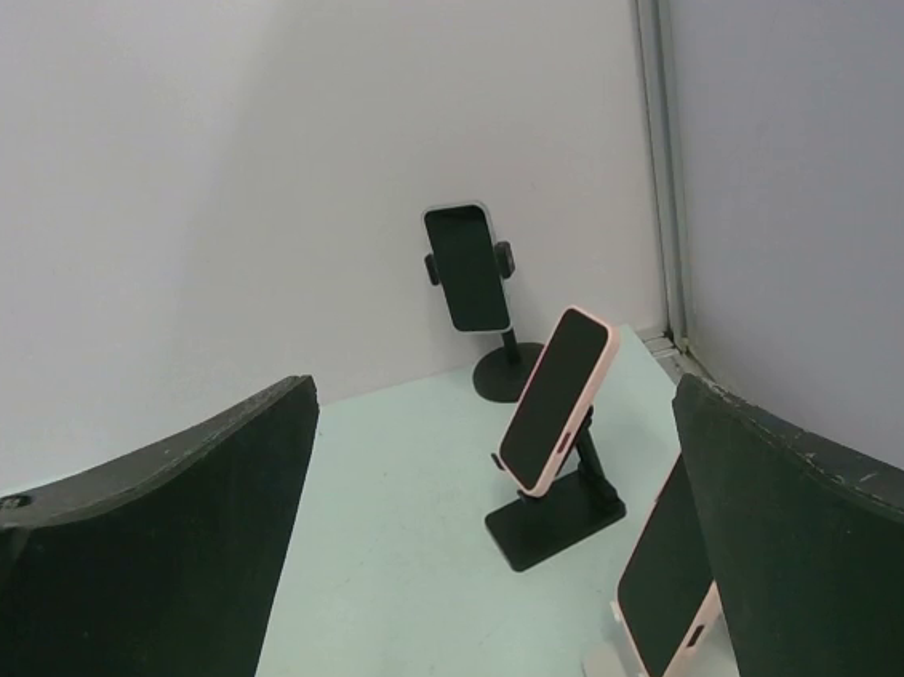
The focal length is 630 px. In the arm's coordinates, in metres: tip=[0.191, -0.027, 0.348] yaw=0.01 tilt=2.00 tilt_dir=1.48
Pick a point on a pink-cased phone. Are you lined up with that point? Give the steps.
Pink-cased phone: pixel (567, 434)
Going straight down, the gripper lands: below the image
Gap right in the image ≈ 0.006 m
Gap up in the image ≈ 0.265 m
Image right, in the arm's axes = (cos(yaw), sin(yaw)) = (cos(0.01), sin(0.01)) = (1.000, 0.010)
Image up, in the arm's axes = (-sin(yaw), cos(yaw)) = (-0.010, 1.000)
Move = gap right × image right + gap up × image up = 0.006 × (1.000, 0.010) + 0.265 × (-0.010, 1.000) = (0.003, 0.265) m
New position = tip + move = (0.191, -0.027) + (0.003, 0.265) = (0.194, 0.238) m
Distance to move = √(0.003² + 0.265²) = 0.265 m
Lined up (within 0.02 m)? 0.265 ≥ 0.02, so no
